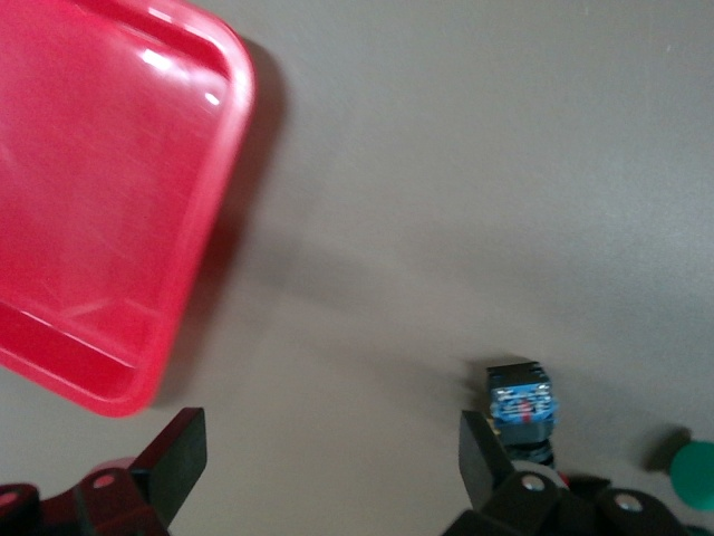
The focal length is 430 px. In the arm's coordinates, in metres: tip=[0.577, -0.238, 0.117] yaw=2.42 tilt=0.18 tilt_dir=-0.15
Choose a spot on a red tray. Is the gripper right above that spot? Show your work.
Red tray: at (127, 94)
Spot straight below the gripper: (372, 334)
Gap right in the image ≈ -0.152 m
Gap up in the image ≈ 0.155 m
Image right, in the arm's axes = (cos(yaw), sin(yaw)) = (cos(2.42), sin(2.42)) = (-0.751, 0.661)
Image up, in the arm's axes = (-sin(yaw), cos(yaw)) = (-0.661, -0.751)
Move = gap right * image right + gap up * image up = -0.152 * (-0.751, 0.661) + 0.155 * (-0.661, -0.751) = (0.012, -0.217) m
Target = tip + move = (0.577, -0.238) + (0.012, -0.217) = (0.589, -0.455) m
Distance to move = sqrt(0.012^2 + (-0.217)^2) = 0.217 m
Lined up (within 0.02 m)? 0.217 >= 0.02, so no
